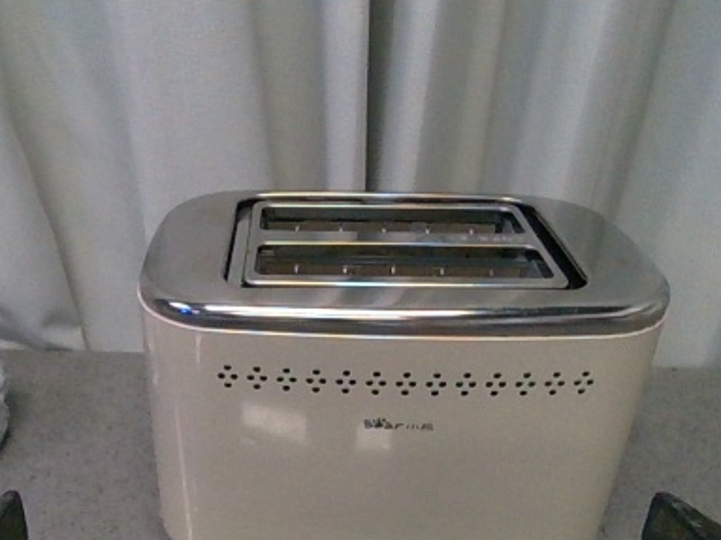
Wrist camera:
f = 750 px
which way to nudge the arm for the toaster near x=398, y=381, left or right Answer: right
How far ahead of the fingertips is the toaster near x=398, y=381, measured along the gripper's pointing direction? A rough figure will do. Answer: 21 cm
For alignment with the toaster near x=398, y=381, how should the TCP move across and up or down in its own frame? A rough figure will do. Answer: 5 cm right, 11 cm down
